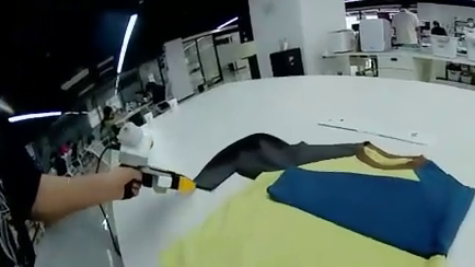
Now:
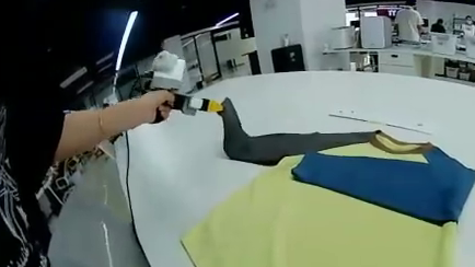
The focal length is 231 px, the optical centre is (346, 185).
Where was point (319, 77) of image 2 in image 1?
[312, 82]
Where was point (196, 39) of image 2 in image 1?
[198, 43]
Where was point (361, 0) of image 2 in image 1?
[362, 3]
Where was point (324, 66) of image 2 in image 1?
[324, 70]
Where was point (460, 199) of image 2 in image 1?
[452, 226]
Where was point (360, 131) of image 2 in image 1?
[347, 143]
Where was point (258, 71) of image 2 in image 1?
[258, 75]
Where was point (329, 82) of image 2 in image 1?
[323, 88]
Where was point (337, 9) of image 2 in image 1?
[337, 12]
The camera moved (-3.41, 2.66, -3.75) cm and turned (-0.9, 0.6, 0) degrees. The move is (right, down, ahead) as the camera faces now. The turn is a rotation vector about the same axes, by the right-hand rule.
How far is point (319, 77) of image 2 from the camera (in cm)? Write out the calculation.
Match in image 1: (312, 82)
Lens distortion: too large to triangulate
Estimated depth ≈ 110.7 cm
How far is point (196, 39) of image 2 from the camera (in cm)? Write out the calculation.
Match in image 1: (198, 43)
Lens distortion: too large to triangulate
Estimated depth ≈ 441.8 cm
